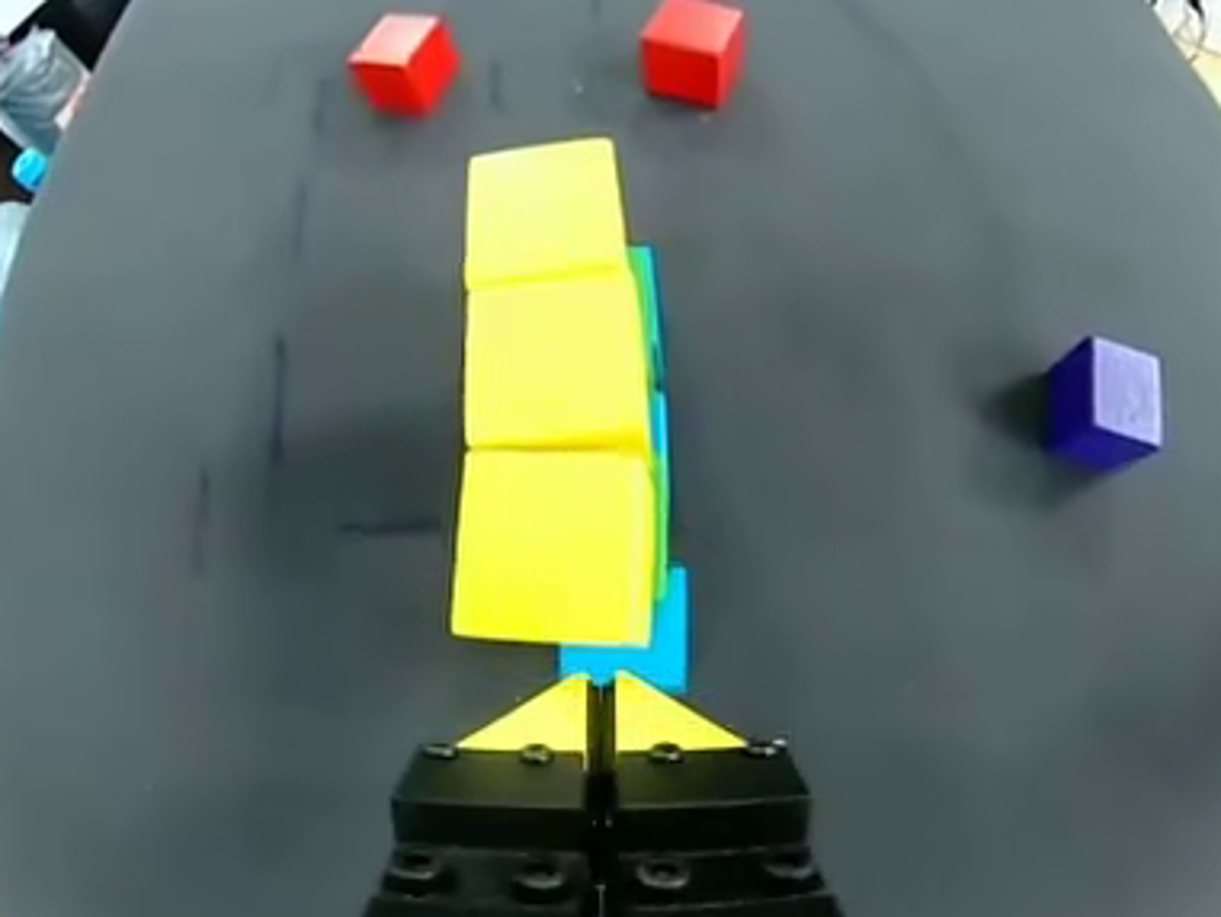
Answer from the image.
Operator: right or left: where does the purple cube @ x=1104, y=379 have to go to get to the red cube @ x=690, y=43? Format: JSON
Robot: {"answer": "left"}
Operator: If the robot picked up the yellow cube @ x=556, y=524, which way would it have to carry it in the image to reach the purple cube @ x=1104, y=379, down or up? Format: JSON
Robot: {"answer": "up"}
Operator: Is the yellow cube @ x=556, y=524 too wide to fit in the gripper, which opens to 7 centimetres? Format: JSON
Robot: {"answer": false}
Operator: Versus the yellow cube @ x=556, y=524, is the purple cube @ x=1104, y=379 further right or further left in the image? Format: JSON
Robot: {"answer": "right"}
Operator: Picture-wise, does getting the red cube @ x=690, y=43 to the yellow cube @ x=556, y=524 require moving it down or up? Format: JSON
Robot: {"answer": "down"}
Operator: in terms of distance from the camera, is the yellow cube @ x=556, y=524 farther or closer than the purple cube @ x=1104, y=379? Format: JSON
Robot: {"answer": "closer"}
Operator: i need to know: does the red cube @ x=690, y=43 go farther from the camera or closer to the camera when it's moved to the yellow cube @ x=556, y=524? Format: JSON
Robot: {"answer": "closer"}
